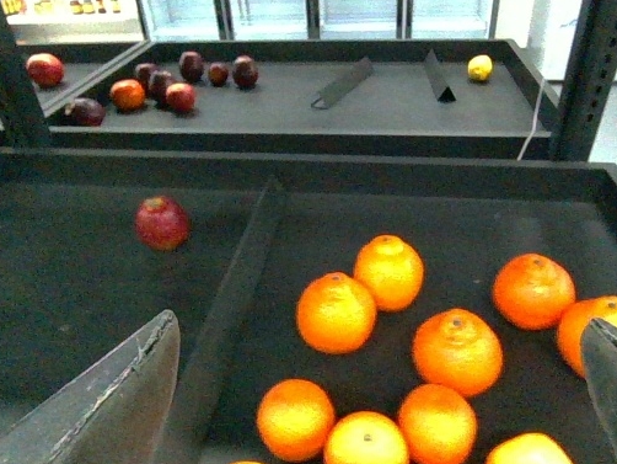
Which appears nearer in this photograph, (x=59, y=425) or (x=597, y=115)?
(x=59, y=425)

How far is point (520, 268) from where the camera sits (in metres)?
0.596

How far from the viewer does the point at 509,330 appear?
0.608 m

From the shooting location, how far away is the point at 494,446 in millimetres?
483

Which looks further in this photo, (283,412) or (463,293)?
(463,293)

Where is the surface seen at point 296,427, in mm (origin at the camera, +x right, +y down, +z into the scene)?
(-10, 183, 462)

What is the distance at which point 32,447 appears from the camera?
0.066m

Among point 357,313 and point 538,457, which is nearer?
point 538,457

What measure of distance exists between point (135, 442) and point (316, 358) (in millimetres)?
536

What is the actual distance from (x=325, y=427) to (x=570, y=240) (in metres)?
0.520

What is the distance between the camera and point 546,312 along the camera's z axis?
1.857ft

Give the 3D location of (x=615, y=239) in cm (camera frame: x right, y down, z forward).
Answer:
(48.9, 1.2, 74.7)

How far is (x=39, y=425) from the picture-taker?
7.0cm

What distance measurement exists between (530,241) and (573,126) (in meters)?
0.248

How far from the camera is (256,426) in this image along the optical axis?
0.531m

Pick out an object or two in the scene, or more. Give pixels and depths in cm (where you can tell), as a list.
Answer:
- shelf post (604, 32): 71.4 cm
- lemon (479, 68)

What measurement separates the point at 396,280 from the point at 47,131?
2.725 ft

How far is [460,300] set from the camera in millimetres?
661
